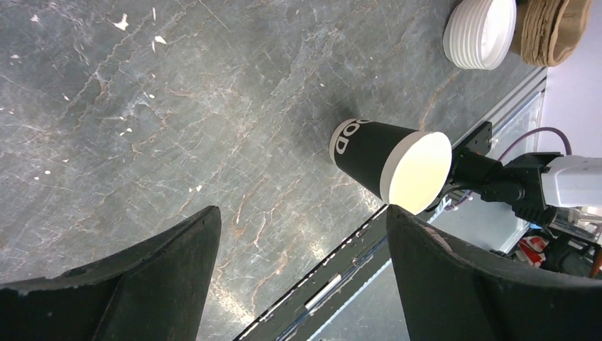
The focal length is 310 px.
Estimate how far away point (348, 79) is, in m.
0.342
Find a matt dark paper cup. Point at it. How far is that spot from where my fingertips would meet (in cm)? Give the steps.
Where the fingertips would meet: pixel (301, 210), depth ≈ 14.9 cm
Matt dark paper cup: pixel (395, 158), depth ≈ 27.2 cm
Ahead = object depth - fingertip depth = 27.2 - 14.9 = 12.3 cm
Right of the fingertips ≈ 8.1 cm
Down from the fingertips ≈ -3.0 cm
Distance = √(ahead² + right² + down²) = √(12.3² + 8.1² + (-3.0)²) = 15.0 cm
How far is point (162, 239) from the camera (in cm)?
9.8
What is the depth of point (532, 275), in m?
0.065
